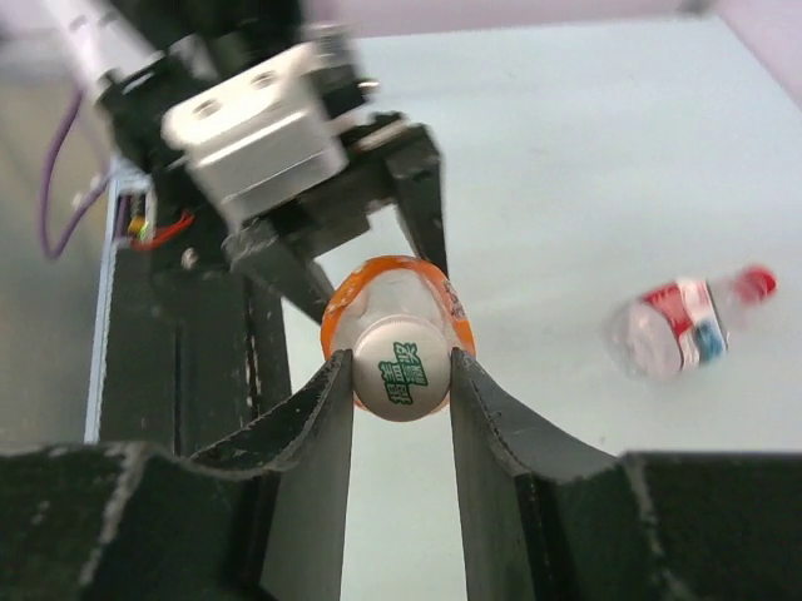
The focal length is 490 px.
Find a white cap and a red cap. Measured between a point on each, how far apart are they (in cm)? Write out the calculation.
White cap: pixel (402, 353), depth ≈ 14.1 cm
Red cap: pixel (756, 282), depth ≈ 45.9 cm
Offset in the image plane ≈ 33.4 cm
Depth offset = 45.9 - 14.1 = 31.8 cm
Straight-line distance = √(offset in the image plane² + depth offset²) = √(33.4² + 31.8²) = 46.1 cm
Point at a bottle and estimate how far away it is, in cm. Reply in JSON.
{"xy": [396, 312], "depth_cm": 15.0}
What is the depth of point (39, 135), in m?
0.545
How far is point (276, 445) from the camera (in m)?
0.078
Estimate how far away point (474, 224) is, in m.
0.507
